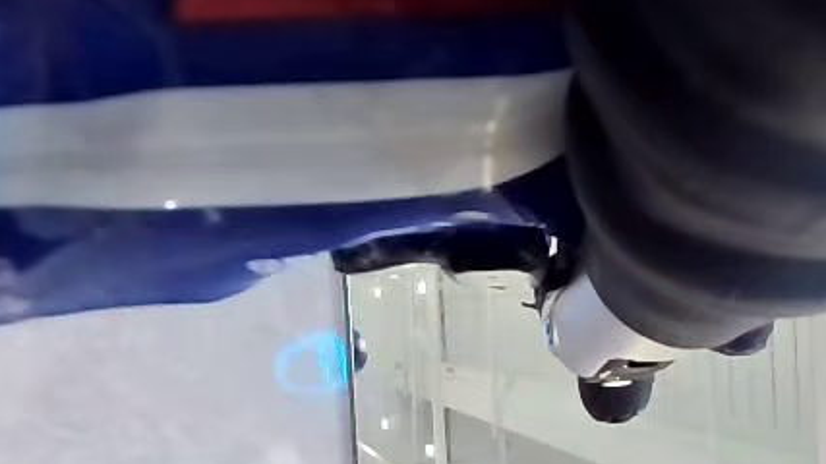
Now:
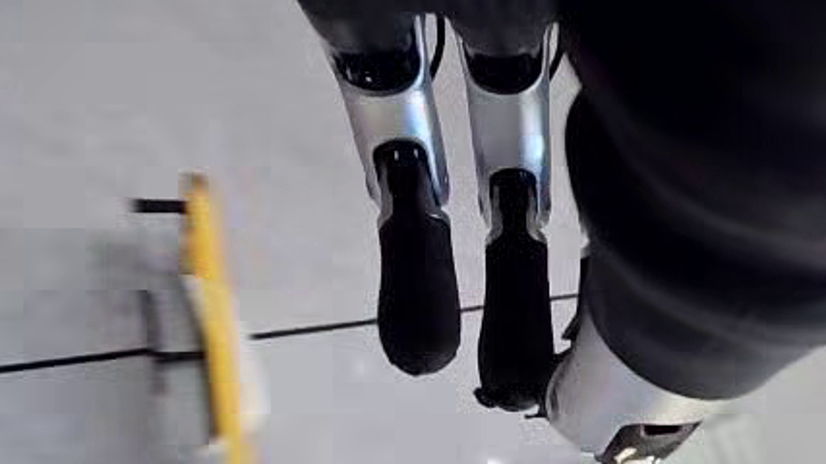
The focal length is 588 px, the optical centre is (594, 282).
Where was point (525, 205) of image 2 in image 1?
moved
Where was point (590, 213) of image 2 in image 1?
on the gripper
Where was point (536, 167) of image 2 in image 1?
moved
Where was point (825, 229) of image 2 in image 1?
on the gripper
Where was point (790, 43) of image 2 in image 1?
on the gripper
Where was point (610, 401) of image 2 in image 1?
moved
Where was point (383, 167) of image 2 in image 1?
moved
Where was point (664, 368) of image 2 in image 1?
on the gripper
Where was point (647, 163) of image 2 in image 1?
on the gripper
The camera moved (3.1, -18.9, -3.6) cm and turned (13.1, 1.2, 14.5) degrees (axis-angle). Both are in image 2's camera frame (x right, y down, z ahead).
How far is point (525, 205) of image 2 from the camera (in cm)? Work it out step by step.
Same point in image 1: it moved, so can't triangulate
Depth by eye ≈ 14.6 cm
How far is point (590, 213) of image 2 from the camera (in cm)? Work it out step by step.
Same point in image 1: it moves with the camera, so can't triangulate
Depth by eye ≈ 9.7 cm
